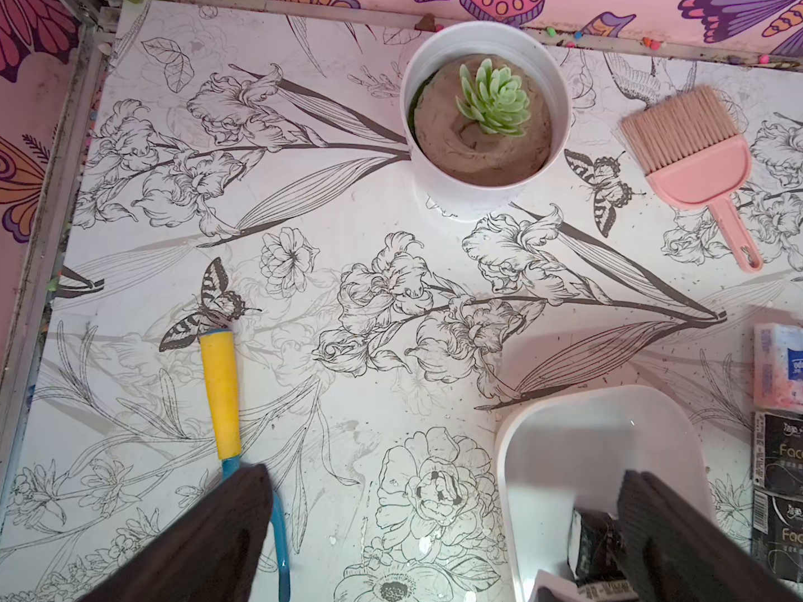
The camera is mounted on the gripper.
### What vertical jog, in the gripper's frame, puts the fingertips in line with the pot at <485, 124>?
The gripper should go 0.058 m up.

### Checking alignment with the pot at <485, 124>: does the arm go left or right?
Pretty sure it's right.

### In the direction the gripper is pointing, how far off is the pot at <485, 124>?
Close to 0.230 m.

